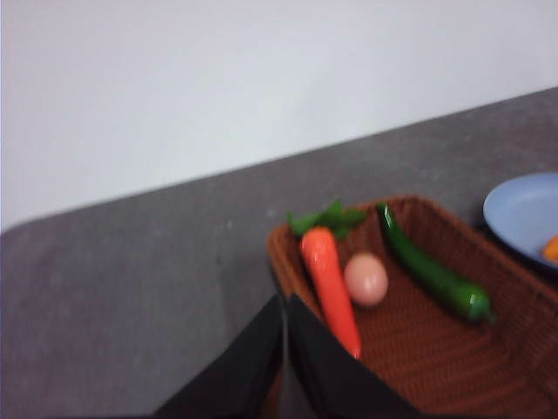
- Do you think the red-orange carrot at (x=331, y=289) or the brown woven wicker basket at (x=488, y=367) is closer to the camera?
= brown woven wicker basket
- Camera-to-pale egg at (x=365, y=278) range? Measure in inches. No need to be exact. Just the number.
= 15
